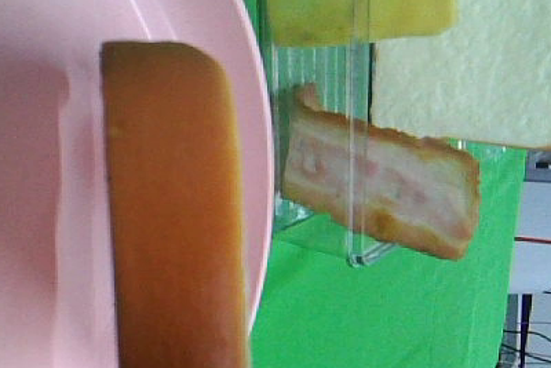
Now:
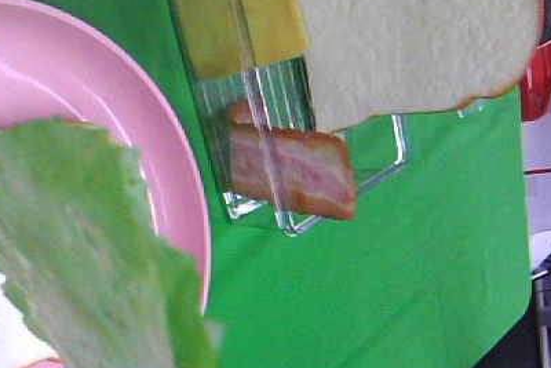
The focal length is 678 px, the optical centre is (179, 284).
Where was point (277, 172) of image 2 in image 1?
[359, 182]
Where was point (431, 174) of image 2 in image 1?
hidden
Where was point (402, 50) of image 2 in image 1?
[501, 66]
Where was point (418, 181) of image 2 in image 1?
hidden
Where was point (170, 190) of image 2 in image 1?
hidden
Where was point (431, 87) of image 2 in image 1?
[527, 117]
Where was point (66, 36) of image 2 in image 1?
out of view
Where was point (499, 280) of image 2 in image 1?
[478, 344]
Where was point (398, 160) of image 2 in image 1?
hidden
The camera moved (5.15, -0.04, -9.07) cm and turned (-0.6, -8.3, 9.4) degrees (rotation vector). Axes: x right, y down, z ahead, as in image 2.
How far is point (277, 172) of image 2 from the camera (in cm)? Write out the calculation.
Same point in image 1: (359, 182)
Lens distortion: small
With the camera's turn undone = (359, 182) rotated by (0.6, 8.3, -9.4) degrees = (448, 132)
Parallax in x = 448 - 277 = 171 px
Pixels from centre = 448 - 179 = 269 px
Depth = (focal length * move right - pixels from centre * move ahead) / parallax = (678 * 5.15 - 269 * (-9.07)) / 171 = (3491.7 - (-2439.83)) / 171 = 5931.53 / 171 = 34.7 cm
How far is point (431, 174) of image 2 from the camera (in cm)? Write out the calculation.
Same point in image 1: hidden, so can't triangulate
Estimated depth ~ 56.5 cm
